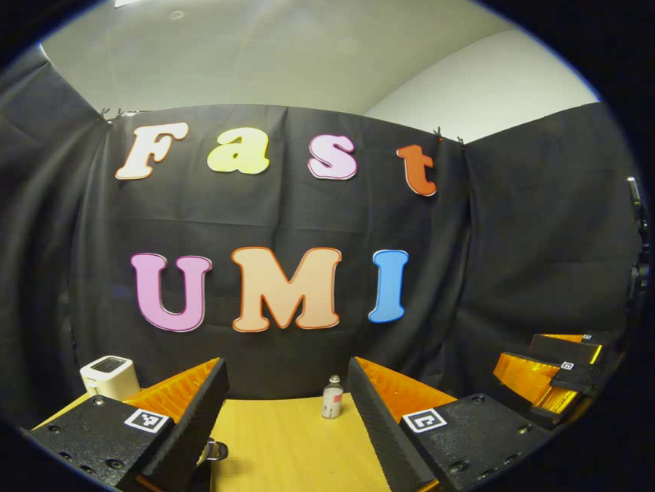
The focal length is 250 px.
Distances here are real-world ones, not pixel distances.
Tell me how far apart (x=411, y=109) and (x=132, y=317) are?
1.932 metres

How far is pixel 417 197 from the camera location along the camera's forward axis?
0.916m

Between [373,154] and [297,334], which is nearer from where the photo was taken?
[297,334]

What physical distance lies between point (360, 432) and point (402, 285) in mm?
588

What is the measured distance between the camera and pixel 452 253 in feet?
2.956

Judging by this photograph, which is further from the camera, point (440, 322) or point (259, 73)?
point (259, 73)

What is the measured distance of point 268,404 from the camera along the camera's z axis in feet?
2.094

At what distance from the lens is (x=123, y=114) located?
660 mm

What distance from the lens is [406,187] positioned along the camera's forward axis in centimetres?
90.3

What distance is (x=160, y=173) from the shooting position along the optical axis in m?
0.664

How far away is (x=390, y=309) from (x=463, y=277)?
37.7 cm

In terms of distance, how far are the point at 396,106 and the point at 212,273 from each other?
1747 millimetres

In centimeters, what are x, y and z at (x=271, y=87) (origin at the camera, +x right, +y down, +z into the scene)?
(-37.1, -141.6, 148.2)

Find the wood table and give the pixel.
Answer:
[288, 461]

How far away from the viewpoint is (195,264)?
640 mm

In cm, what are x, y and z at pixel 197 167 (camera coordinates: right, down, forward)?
(-43.4, -31.6, 70.8)

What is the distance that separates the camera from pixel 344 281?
2.583ft

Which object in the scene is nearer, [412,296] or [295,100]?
[412,296]
